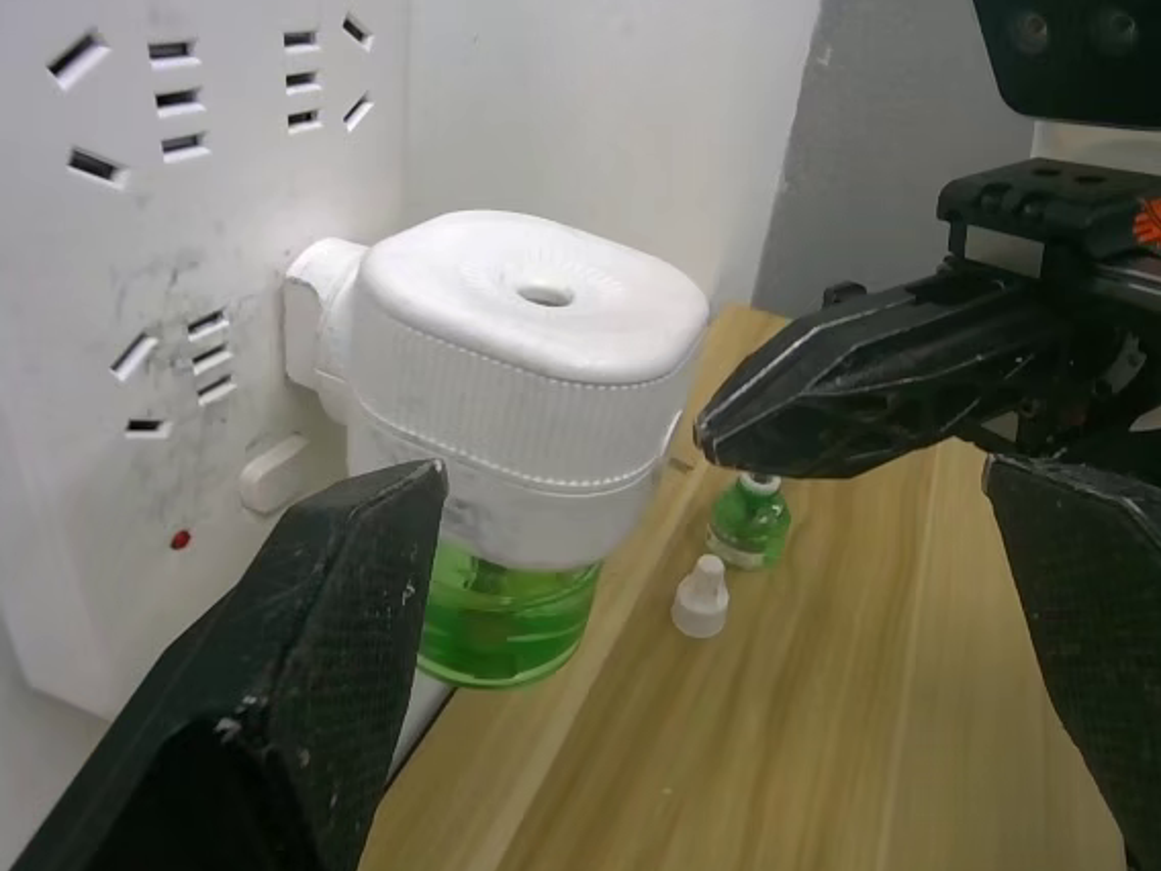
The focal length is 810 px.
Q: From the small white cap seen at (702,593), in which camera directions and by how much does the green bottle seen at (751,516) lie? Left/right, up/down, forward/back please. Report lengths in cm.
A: 2.8 cm to the right, then 3.3 cm up, then 3.4 cm forward
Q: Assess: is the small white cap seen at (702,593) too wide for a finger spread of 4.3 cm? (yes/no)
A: No
